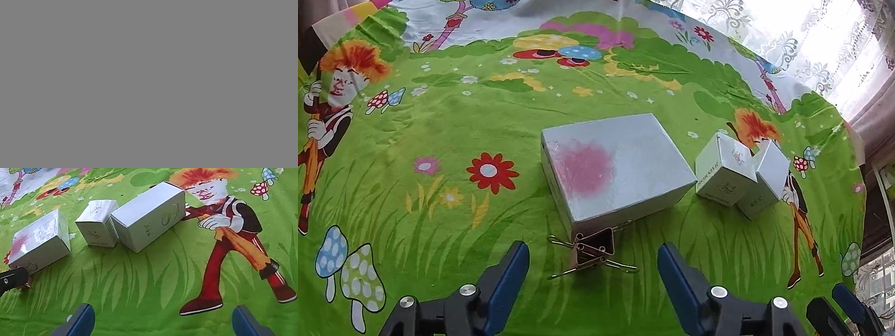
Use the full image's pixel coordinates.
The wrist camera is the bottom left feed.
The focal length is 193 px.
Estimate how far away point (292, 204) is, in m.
0.201
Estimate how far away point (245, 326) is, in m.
0.091
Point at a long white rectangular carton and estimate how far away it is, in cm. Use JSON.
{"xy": [149, 220], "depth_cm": 20.0}
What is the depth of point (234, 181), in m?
0.279
